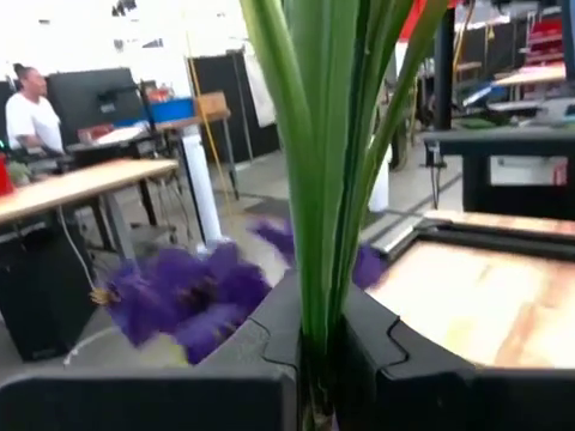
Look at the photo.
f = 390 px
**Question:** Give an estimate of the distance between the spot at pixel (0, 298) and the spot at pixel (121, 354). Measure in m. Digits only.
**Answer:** 0.686

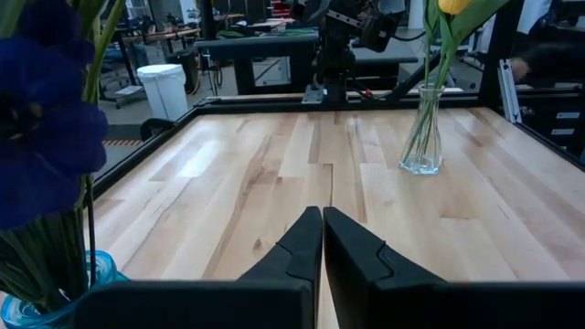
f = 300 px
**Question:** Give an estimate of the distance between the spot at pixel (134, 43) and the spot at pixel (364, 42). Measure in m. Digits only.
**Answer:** 4.785

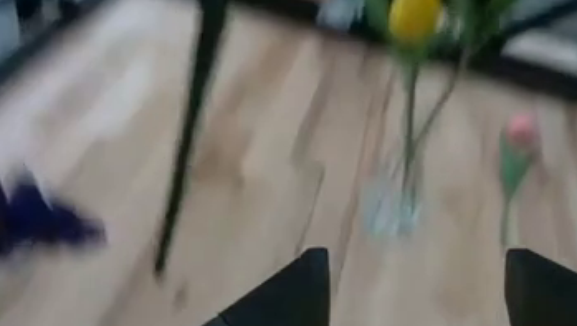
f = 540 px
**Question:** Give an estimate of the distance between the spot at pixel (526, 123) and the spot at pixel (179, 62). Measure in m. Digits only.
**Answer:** 0.454

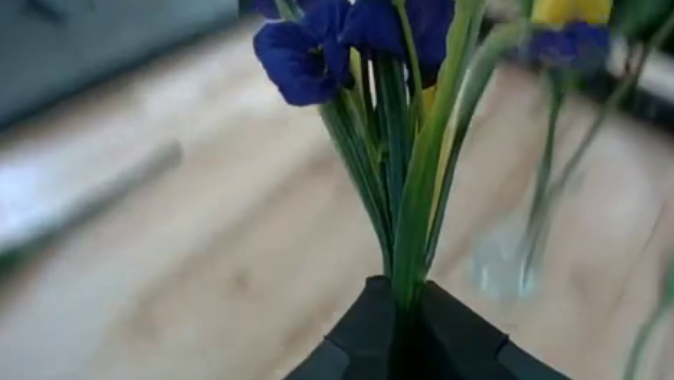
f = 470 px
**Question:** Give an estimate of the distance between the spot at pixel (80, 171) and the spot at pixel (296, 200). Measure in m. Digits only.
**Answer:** 0.203

